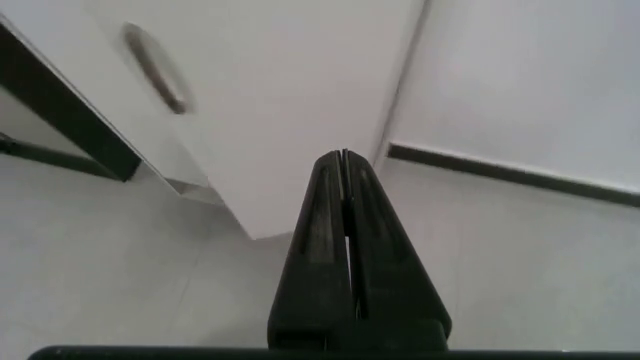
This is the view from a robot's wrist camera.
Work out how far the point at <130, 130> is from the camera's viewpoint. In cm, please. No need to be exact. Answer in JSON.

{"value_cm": 78}

